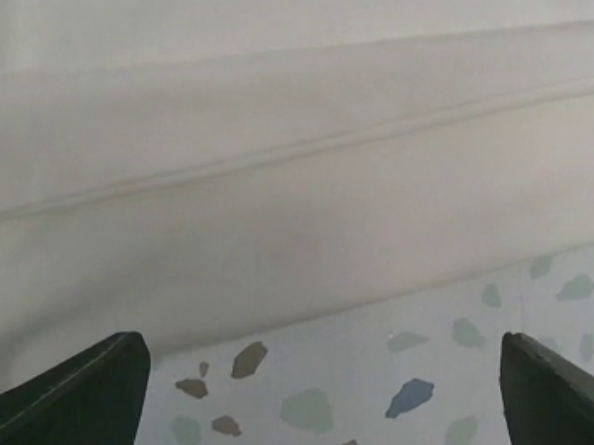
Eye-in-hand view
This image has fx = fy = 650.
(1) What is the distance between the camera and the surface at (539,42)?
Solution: 21.7 centimeters
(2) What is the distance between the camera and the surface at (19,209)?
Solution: 18.4 centimeters
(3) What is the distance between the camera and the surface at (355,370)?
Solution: 22.0 centimeters
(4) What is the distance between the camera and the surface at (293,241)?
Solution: 20.6 centimeters
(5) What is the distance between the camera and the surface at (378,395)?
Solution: 22.4 centimeters
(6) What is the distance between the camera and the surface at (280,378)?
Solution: 21.3 centimeters
